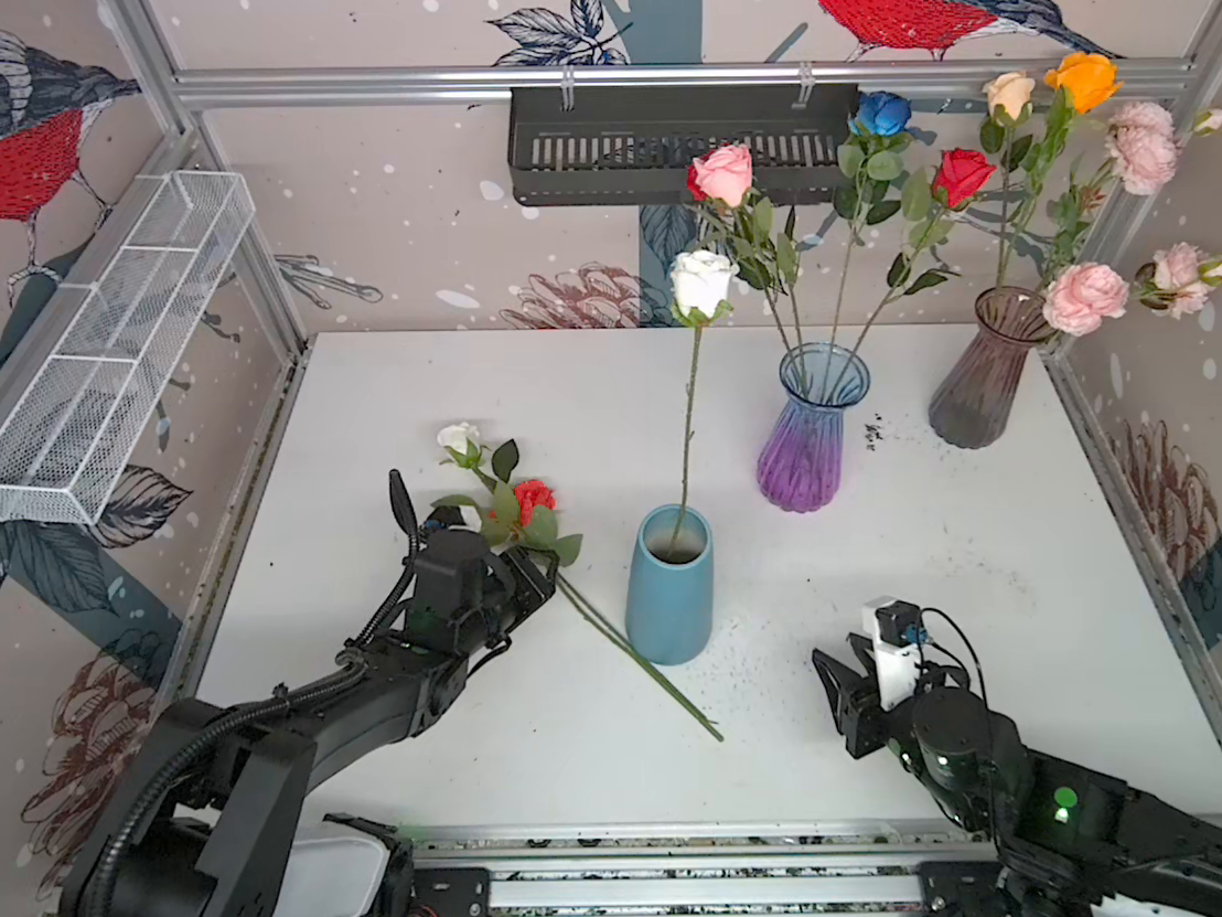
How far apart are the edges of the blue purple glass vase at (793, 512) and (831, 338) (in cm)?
24.1
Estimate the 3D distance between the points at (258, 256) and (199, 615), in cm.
50.2
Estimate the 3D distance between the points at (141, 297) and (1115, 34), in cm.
113.9
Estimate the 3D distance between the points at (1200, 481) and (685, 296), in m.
0.72
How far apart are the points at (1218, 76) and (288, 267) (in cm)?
124.4
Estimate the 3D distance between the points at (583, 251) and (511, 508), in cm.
41.6
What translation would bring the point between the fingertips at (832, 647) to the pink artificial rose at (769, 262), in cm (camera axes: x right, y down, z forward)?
-5.4, -39.9, 5.6
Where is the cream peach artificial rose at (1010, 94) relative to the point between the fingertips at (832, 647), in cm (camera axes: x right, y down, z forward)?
22.3, -59.4, 9.0
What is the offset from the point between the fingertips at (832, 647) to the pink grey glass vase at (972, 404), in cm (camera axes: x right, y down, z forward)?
25.2, -24.5, 26.1
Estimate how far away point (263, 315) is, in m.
1.22
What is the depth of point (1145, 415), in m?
1.07
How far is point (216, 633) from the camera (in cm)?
94.1
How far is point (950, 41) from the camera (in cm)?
95.8
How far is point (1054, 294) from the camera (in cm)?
84.3
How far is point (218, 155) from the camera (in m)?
1.04
